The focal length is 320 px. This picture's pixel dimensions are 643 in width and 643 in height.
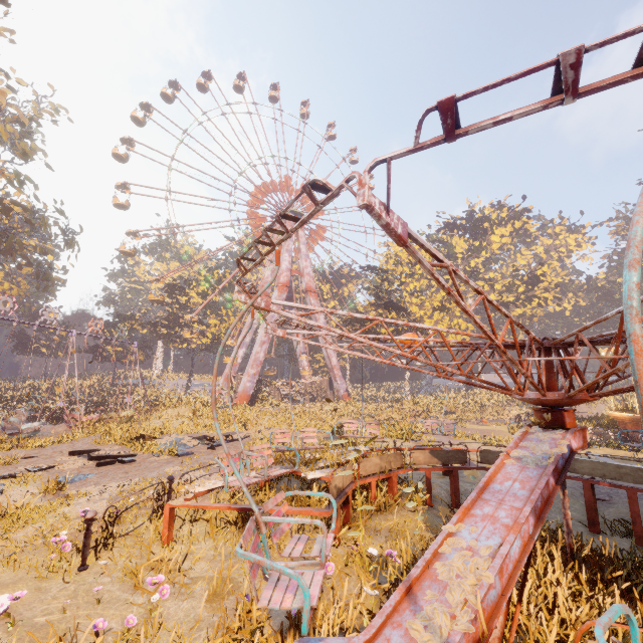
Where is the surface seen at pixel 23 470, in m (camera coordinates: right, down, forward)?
(-10.06, 5.04, 10.86)

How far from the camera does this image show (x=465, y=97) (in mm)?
1566

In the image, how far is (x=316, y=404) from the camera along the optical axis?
39125 mm

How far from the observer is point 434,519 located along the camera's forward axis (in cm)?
723

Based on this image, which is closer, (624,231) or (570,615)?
(570,615)

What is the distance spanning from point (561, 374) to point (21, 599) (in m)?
7.79

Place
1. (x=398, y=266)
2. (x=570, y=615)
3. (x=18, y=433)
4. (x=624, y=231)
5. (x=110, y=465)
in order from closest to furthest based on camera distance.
(x=570, y=615) → (x=110, y=465) → (x=18, y=433) → (x=398, y=266) → (x=624, y=231)

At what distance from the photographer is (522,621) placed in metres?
3.54

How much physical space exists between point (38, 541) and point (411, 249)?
292 inches

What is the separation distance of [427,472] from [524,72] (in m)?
8.22

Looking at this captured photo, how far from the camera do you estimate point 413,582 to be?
9.30ft

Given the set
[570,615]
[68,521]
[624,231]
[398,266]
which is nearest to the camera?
[570,615]

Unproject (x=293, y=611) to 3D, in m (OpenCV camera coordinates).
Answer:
(-0.31, 3.22, 3.57)

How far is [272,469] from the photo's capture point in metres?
5.14

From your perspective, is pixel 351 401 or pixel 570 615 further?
pixel 351 401

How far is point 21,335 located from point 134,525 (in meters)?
59.4

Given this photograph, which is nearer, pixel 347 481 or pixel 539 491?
pixel 539 491

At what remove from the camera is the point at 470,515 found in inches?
137

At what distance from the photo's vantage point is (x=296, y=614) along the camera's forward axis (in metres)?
3.51

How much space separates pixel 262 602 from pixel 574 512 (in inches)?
393

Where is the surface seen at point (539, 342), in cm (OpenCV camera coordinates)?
(332, 31, 491)

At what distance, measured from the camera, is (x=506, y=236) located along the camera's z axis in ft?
166

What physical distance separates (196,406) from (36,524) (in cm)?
2440
